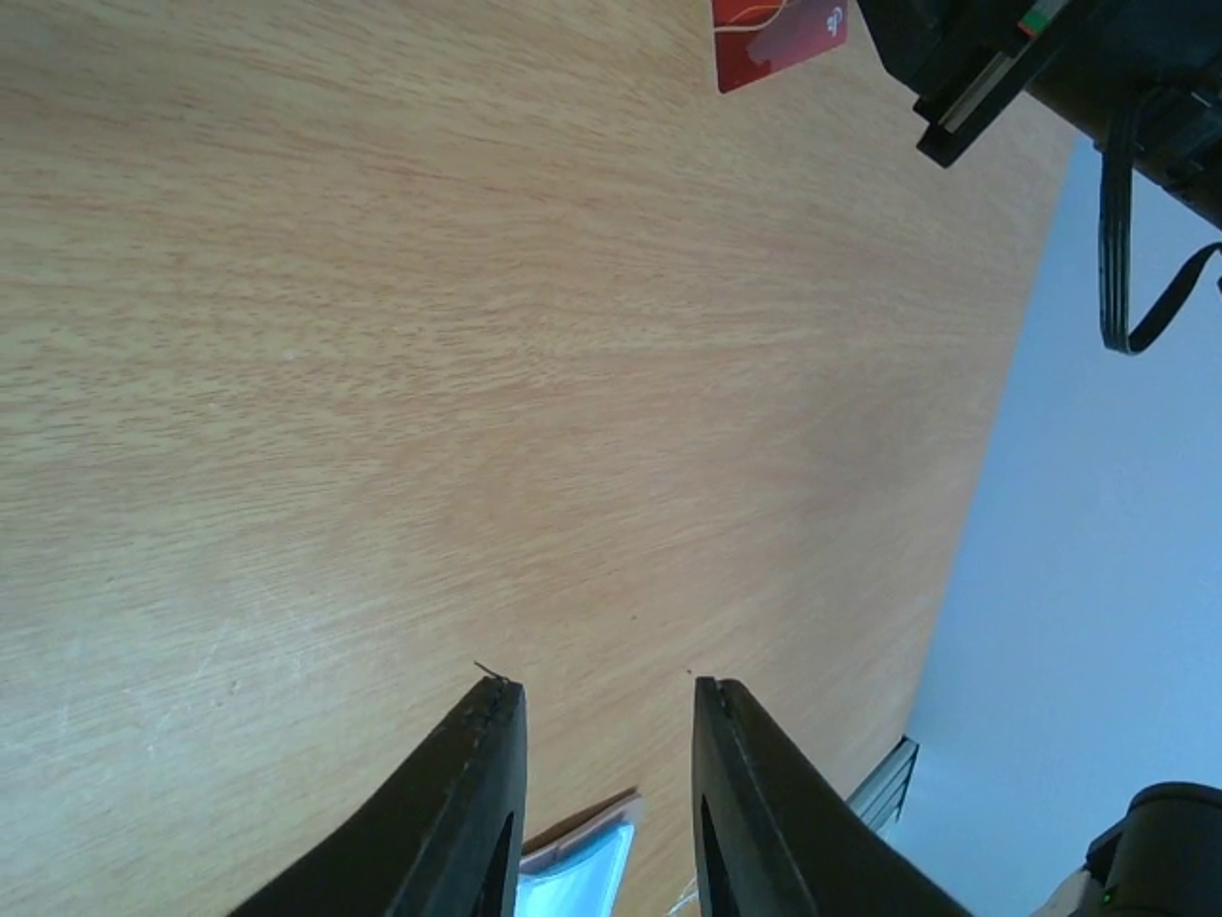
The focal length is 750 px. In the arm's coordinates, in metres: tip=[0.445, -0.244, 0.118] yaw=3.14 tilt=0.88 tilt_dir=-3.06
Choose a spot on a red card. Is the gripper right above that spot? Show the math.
Red card: pixel (760, 37)
Spot straight below the gripper: (237, 492)
Offset right in the image ~ 0.177 m
Offset up in the image ~ 0.099 m
Image right, in the arm's axes = (cos(yaw), sin(yaw)) = (cos(3.14), sin(3.14)) = (-1.000, 0.002)
Image up, in the arm's axes = (-sin(yaw), cos(yaw)) = (-0.002, -1.000)
Move = offset right * image right + offset up * image up = 0.177 * (-1.000, 0.002) + 0.099 * (-0.002, -1.000) = (-0.177, -0.099) m
Target = tip + move = (0.445, -0.244) + (-0.177, -0.099) = (0.268, -0.343) m
Length of the move = sqrt((-0.177)**2 + (-0.099)**2) = 0.203 m
Lined up (within 0.02 m)? 0.203 >= 0.02, so no
